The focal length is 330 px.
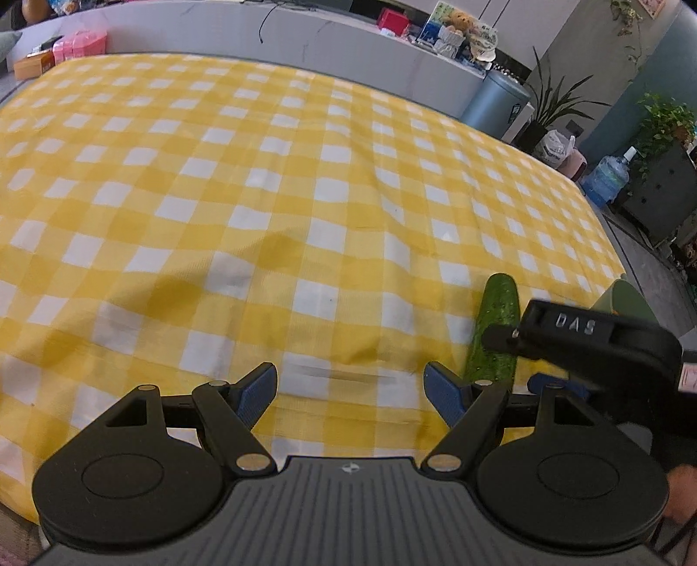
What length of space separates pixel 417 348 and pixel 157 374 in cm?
17.5

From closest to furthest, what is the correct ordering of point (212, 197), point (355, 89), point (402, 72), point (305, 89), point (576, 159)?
point (212, 197) < point (305, 89) < point (355, 89) < point (402, 72) < point (576, 159)

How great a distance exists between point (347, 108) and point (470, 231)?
0.766 ft

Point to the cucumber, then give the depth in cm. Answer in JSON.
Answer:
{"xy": [499, 303], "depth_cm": 24.3}

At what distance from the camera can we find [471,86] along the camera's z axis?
1.393 metres

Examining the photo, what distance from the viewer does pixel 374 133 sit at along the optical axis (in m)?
0.378

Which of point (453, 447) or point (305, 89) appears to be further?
point (305, 89)

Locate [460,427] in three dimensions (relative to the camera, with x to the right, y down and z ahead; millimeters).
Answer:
(27, 34, 73)

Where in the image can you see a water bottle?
[607, 179]

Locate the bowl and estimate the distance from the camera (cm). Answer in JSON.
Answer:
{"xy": [627, 301], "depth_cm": 28.7}

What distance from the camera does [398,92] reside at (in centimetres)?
146.8

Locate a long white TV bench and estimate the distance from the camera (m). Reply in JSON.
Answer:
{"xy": [305, 44], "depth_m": 1.226}

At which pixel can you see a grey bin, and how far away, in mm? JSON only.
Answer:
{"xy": [496, 102], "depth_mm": 1291}

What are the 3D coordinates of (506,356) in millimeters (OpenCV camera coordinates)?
(112, 47, 211)

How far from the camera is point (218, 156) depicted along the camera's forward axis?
10.64 inches

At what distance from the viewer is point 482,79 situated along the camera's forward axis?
1346 millimetres

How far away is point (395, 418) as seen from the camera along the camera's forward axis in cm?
19.9

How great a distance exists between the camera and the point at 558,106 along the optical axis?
1.472 meters

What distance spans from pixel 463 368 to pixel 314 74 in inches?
18.51

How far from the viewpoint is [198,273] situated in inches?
7.88

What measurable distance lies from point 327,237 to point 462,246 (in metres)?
0.143
